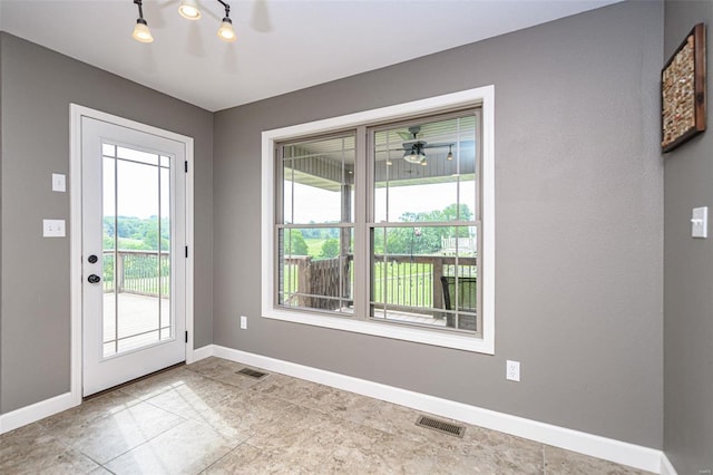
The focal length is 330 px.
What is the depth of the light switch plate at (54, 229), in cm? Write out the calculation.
Edge pixels: (42, 228), (65, 228)
Physical size ≈ 16.8 cm
Size in the image = 65 − 42 = 23 px
Depth = focal length × physical size / size in the image = 330 × 16.8 / 23 = 241.0 cm
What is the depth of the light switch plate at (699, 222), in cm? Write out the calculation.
Edge pixels: (700, 206), (699, 238)
Physical size ≈ 13.6 cm
Size in the image = √((700 − 699)² + (238 − 206)²) = 32 px
Depth = focal length × physical size / size in the image = 330 × 13.6 / 32 = 140.2 cm
